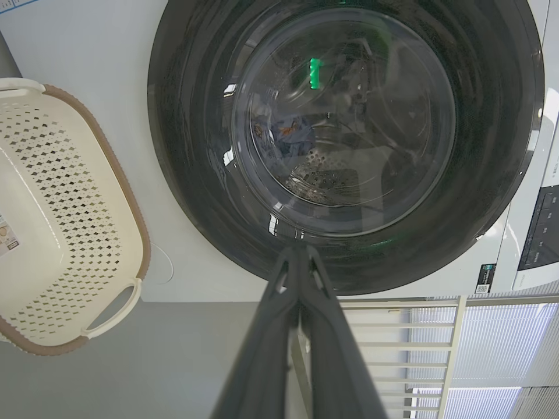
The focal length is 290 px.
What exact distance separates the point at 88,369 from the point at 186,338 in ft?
0.947

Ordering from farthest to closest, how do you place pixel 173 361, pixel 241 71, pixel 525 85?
pixel 173 361
pixel 241 71
pixel 525 85

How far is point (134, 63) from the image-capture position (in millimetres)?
363

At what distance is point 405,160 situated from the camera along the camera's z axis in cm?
36.4

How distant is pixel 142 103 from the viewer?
15.24 inches

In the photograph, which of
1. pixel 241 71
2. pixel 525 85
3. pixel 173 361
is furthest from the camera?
pixel 173 361

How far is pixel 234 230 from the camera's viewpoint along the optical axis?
0.417 metres

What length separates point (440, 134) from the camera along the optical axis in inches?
13.12

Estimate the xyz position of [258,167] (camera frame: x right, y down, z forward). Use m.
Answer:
(-0.030, -0.061, 0.420)

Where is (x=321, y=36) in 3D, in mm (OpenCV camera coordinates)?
(49, -204, 327)

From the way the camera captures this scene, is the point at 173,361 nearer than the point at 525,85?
No

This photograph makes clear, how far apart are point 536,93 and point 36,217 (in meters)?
0.652

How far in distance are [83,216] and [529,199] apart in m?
0.641

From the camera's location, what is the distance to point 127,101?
0.390 m

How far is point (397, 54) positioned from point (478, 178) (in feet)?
0.575

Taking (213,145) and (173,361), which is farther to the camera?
(173,361)

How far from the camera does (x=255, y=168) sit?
1.376 feet

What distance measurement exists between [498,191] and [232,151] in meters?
0.336

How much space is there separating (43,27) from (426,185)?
0.534 meters

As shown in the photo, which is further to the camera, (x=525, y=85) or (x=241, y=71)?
(x=241, y=71)

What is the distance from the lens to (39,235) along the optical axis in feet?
1.456

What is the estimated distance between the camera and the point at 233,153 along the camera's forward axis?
39.3cm

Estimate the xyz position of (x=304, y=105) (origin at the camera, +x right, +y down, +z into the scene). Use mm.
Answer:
(33, -140, 379)
